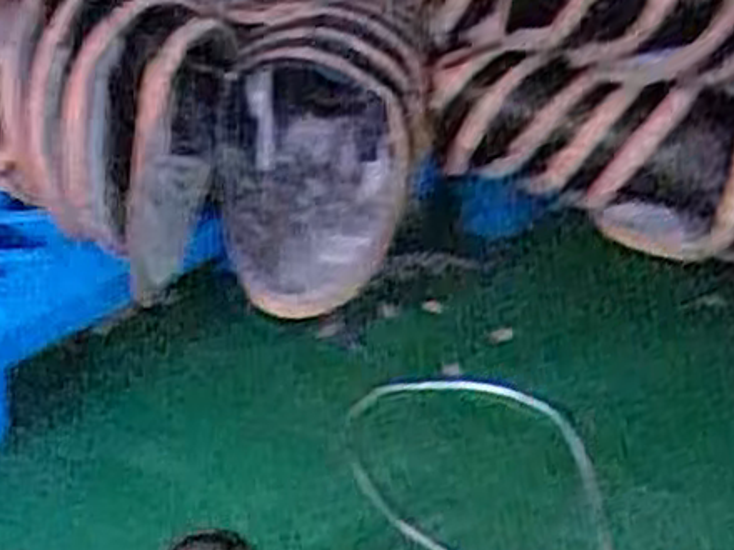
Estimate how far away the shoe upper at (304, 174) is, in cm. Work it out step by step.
Edge pixels: (301, 62), (301, 319)
True span ~ 24.6 cm
Span in pixels = 319 - 62 = 257 px
Focal length ~ 1200 px
Depth = focal length * true span / span in pixels = 1200 * 24.6 / 257 = 114.9 cm
